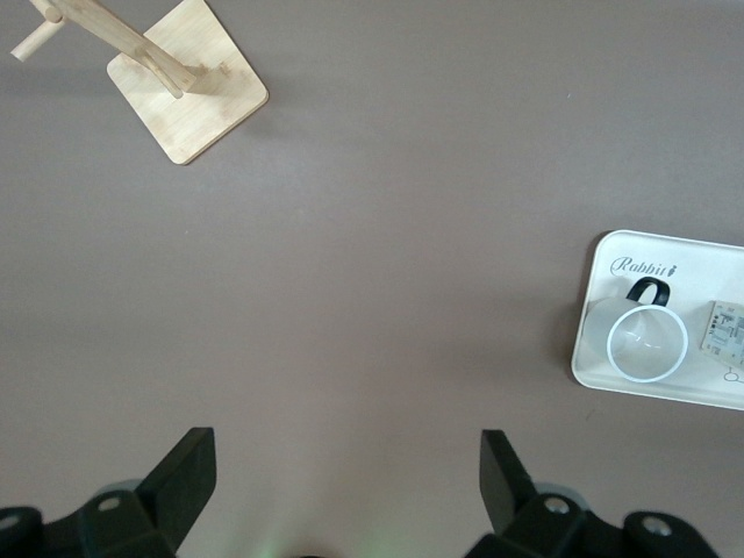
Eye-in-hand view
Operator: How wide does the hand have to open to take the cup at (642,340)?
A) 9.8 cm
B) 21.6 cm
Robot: A
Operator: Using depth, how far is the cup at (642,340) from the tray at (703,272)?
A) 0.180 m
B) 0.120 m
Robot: B
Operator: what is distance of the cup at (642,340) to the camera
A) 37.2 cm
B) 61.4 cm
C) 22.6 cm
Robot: B
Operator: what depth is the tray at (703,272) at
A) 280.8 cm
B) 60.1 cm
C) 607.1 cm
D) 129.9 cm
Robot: B
